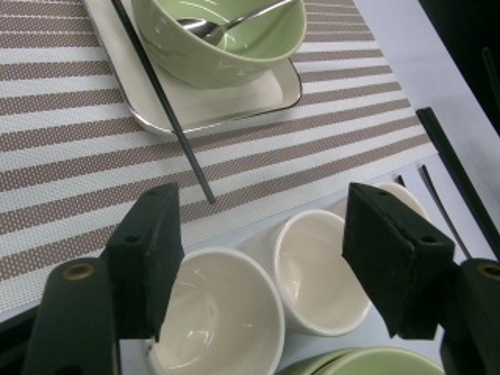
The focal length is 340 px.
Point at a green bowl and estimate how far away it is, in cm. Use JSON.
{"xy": [214, 66], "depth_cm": 20.3}
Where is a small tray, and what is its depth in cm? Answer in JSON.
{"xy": [208, 108], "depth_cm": 25.3}
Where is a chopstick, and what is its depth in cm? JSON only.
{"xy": [185, 142], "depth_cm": 21.1}
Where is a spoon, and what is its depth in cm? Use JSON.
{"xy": [205, 28], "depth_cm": 24.0}
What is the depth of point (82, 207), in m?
0.19
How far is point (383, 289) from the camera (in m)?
0.08
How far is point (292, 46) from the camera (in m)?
0.23
